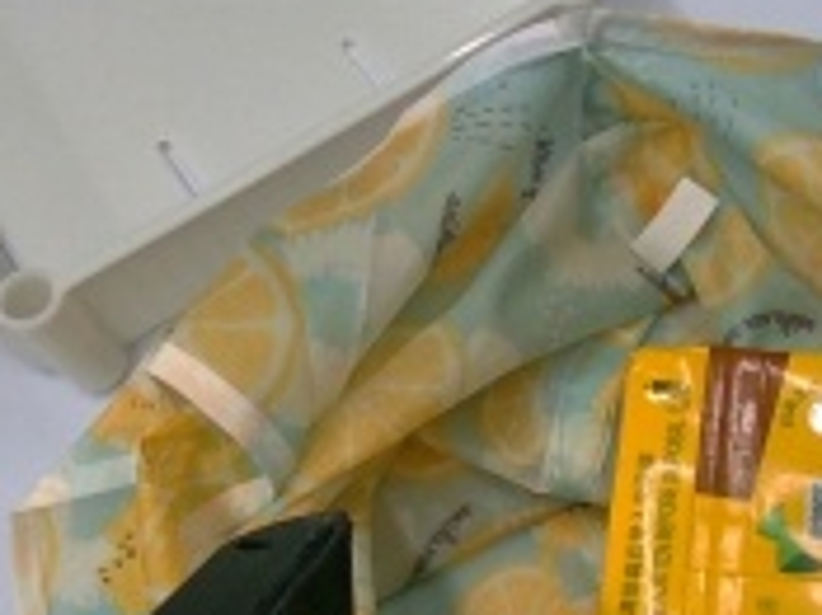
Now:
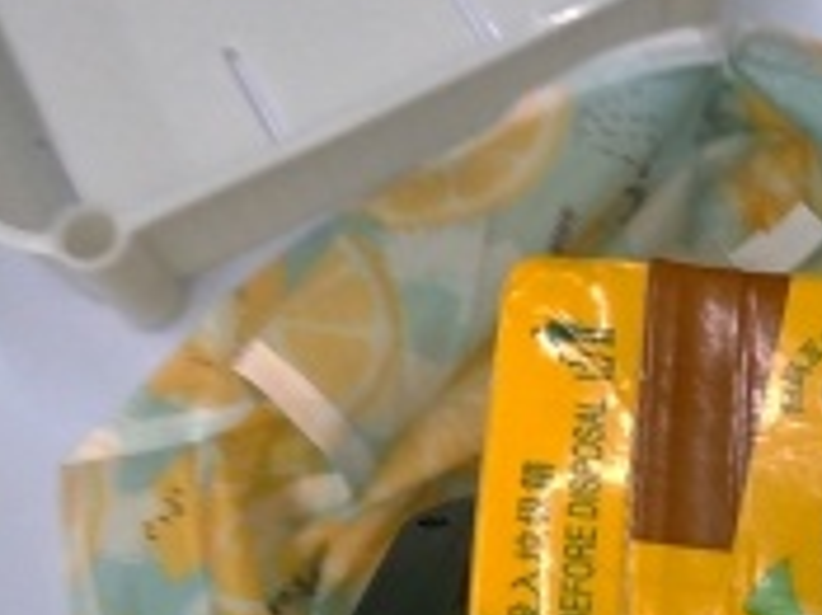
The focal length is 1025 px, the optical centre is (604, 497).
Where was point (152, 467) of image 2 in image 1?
[102, 511]
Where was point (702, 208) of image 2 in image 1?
[597, 201]
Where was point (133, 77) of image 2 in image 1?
[75, 174]
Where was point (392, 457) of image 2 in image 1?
[312, 450]
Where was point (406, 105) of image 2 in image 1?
[313, 149]
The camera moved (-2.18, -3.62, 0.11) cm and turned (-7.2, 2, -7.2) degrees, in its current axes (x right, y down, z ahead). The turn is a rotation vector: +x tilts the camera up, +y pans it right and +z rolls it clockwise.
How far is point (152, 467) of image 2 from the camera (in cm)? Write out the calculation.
Same point in image 1: (102, 511)
Lens distortion: small
With the camera's turn undone = (102, 511) rotated by (7.2, -2, 7.2) degrees = (62, 314)
Disparity in y = 314 - 467 = -153 px
Pixels from centre = 314 - 497 = -183 px
Depth = (focal length * move down - pixels from centre * move ahead) / disparity = (1025 * (-3.62) - (-183) * 0.11) / (-153) = (-3710.5 - (-20.13)) / (-153) = -3690.37 / (-153) = 24.1 cm
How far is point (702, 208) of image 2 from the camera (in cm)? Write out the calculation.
Same point in image 1: (597, 201)
Lens distortion: small
With the camera's turn undone = (597, 201) rotated by (7.2, -2, 7.2) degrees = (607, 55)
Disparity in y = 55 - 208 = -153 px
Pixels from centre = 55 - 497 = -442 px
Depth = (focal length * move down - pixels from centre * move ahead) / disparity = (1025 * (-3.62) - (-442) * 0.11) / (-153) = (-3710.5 - (-48.62)) / (-153) = -3661.88 / (-153) = 23.9 cm
